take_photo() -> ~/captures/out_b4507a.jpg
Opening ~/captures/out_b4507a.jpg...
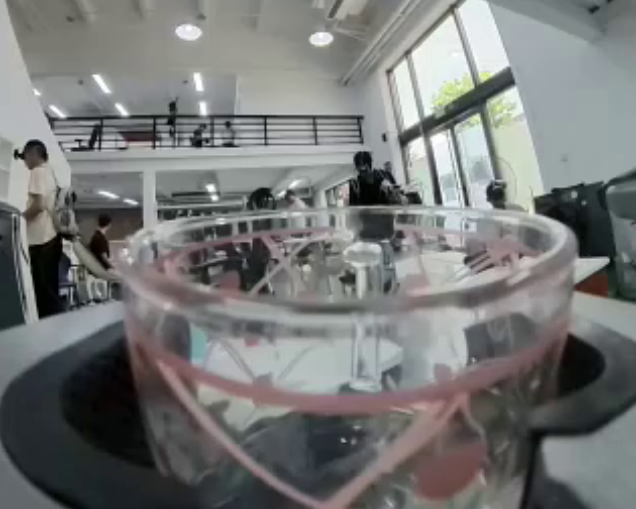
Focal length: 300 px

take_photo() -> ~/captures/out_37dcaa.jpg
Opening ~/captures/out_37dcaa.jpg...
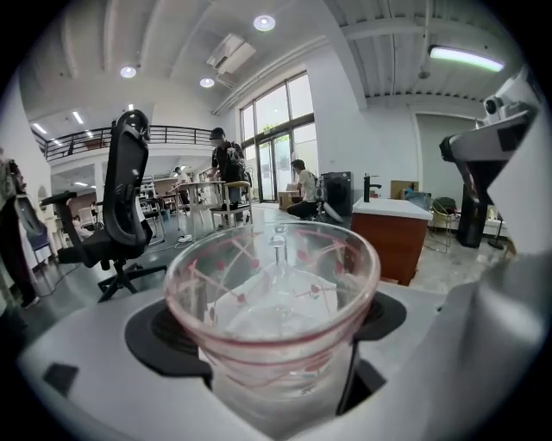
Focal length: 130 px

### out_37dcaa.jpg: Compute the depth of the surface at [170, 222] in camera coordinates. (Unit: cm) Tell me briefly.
The depth is 292 centimetres.

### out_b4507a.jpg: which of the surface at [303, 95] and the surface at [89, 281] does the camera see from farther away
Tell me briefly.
Probably the surface at [303, 95].

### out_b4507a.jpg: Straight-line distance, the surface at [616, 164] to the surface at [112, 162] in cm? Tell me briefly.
847 centimetres

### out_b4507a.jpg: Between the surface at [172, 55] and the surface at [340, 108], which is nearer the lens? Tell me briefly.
The surface at [172, 55], it seems.

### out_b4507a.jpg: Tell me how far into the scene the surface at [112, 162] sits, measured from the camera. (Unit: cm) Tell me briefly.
About 573 centimetres.

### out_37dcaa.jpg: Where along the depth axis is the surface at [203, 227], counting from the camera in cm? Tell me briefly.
224 centimetres, roughly.

